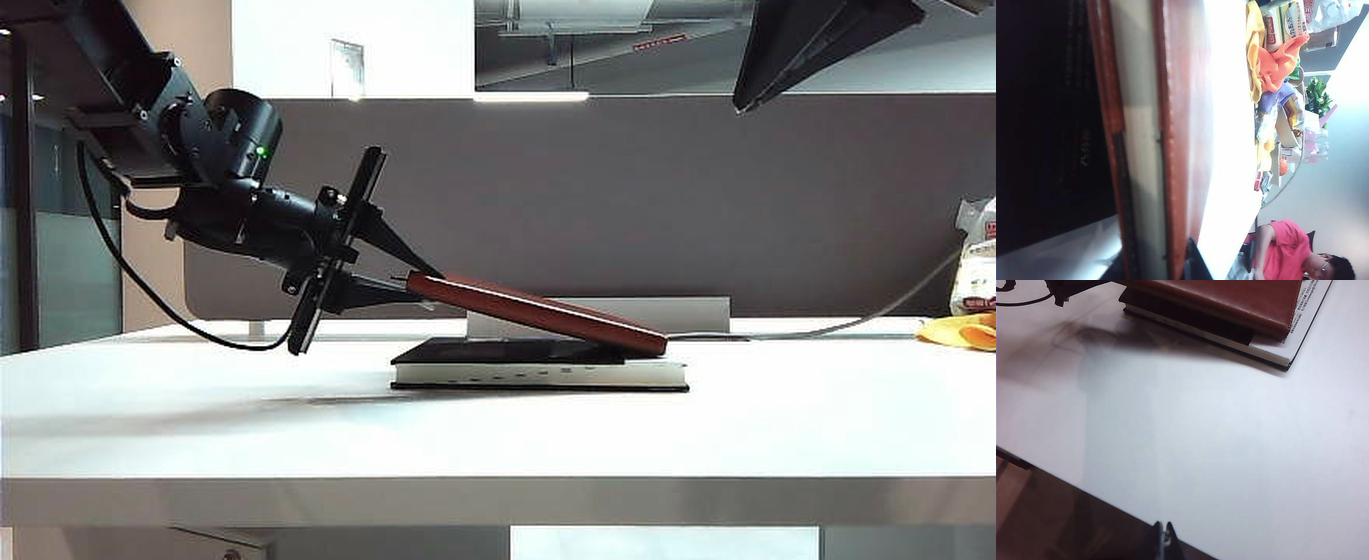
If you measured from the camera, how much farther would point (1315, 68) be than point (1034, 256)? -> 191.0 cm.
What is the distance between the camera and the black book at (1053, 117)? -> Maybe 12.2 cm.
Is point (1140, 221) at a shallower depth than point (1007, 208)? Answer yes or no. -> Yes.
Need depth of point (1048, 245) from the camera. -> The depth is 14.7 cm.
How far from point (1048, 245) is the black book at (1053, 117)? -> The distance is about 7.5 cm.
